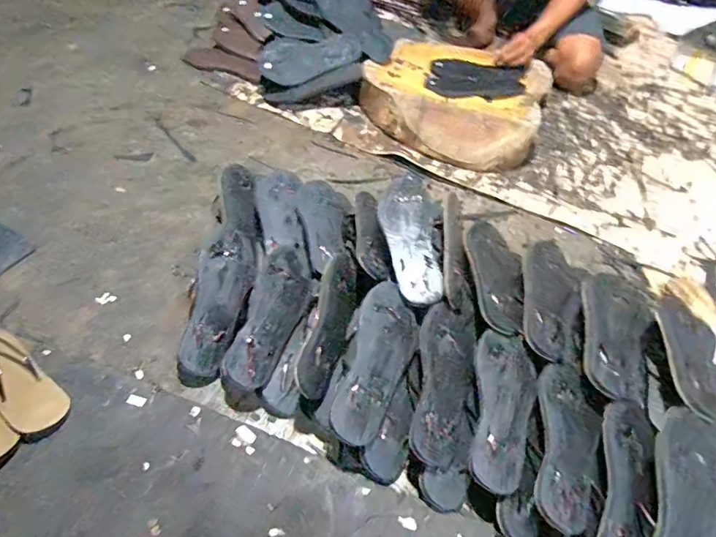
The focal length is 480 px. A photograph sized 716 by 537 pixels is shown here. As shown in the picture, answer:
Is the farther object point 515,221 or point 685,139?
point 685,139

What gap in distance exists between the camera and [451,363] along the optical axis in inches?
27.59

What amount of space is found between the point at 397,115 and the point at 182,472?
0.880 m

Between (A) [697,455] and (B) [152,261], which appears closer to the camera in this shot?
(A) [697,455]

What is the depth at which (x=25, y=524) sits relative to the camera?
1.878 feet

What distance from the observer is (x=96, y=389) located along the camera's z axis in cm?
68.4

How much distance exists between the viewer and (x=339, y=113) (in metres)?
1.217

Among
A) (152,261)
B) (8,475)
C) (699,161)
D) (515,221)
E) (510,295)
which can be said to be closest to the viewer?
(8,475)

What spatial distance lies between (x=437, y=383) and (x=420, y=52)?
958mm

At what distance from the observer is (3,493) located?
1.921 feet

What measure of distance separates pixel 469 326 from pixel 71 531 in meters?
0.594

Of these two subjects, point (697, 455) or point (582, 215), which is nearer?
point (697, 455)

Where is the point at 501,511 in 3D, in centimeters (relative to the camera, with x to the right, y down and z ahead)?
(18.6, 31.5, 62.5)

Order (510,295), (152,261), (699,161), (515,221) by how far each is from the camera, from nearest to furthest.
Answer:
1. (510,295)
2. (152,261)
3. (515,221)
4. (699,161)

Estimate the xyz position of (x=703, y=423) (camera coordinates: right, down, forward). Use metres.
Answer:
(0.455, 0.205, 0.642)

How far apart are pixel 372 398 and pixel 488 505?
203 mm

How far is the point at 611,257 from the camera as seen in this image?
3.185 ft

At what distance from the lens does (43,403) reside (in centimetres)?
64.8

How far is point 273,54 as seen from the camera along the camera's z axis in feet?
4.050

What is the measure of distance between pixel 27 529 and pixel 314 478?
13.80 inches

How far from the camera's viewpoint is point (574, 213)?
1.048 m

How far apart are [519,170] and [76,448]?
3.379ft

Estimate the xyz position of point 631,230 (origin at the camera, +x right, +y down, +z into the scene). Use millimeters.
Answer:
(580, -80, 1031)
